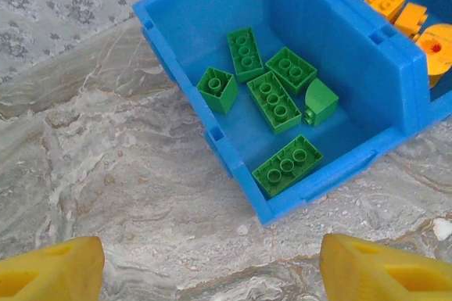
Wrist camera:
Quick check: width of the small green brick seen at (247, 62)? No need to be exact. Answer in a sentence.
It measures about 0.03 meters.
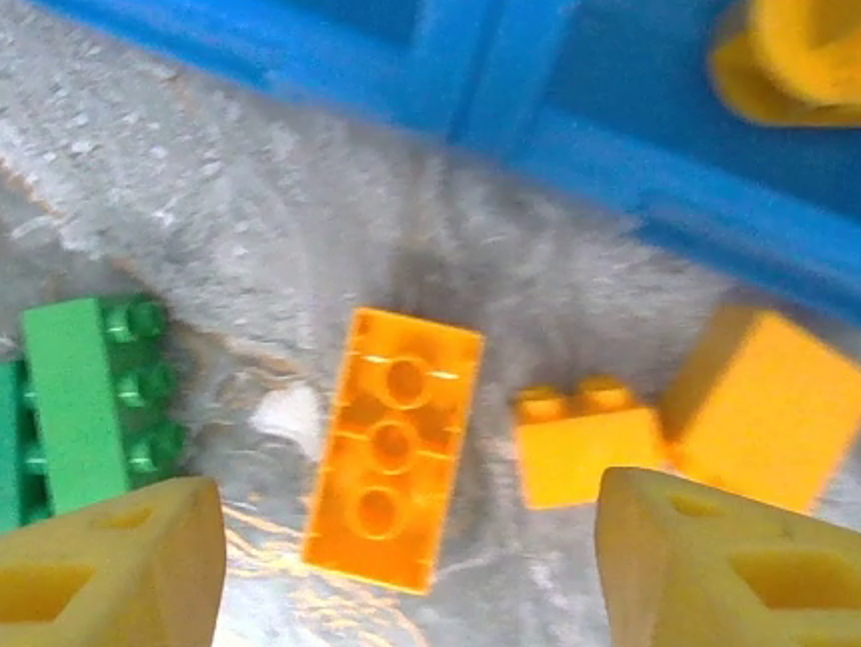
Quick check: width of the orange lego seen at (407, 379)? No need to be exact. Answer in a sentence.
It measures about 0.03 meters.
